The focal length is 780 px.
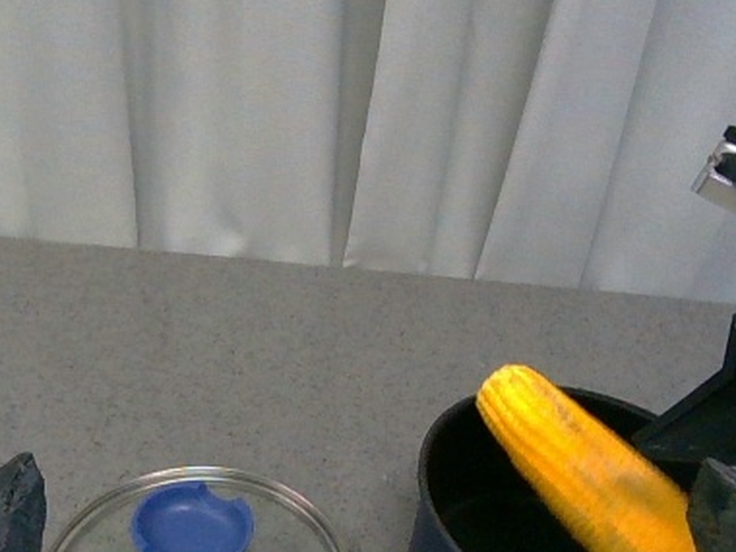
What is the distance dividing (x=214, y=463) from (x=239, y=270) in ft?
0.858

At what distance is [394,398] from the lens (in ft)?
1.884

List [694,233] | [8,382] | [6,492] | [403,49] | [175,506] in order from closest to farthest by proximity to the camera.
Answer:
[6,492] → [175,506] → [8,382] → [403,49] → [694,233]

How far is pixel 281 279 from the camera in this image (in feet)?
2.317

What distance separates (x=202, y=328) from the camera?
2.046ft

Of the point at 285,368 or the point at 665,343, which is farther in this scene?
the point at 665,343

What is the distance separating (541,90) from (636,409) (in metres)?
0.303

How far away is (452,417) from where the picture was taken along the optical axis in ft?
1.381

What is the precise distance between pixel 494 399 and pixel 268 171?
1.244 ft

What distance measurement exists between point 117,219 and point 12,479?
26.14 inches

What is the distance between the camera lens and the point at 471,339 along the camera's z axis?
0.658 metres

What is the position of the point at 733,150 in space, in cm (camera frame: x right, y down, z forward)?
(13.9, -4.7, 31.5)

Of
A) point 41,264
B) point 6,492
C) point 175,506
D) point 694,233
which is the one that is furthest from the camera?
point 694,233

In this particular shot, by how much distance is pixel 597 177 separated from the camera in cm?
69.4

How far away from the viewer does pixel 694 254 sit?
74.4cm

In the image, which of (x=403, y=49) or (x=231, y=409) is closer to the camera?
(x=231, y=409)

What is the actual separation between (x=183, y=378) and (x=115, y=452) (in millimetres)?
90

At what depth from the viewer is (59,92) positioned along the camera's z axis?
65.6 centimetres

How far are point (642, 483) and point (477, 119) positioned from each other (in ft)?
1.338

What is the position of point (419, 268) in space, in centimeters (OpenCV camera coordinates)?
(4.7, -0.6, 74.6)

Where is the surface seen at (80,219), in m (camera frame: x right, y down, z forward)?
(-0.271, -0.053, 0.713)

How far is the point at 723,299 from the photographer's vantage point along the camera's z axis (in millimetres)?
772
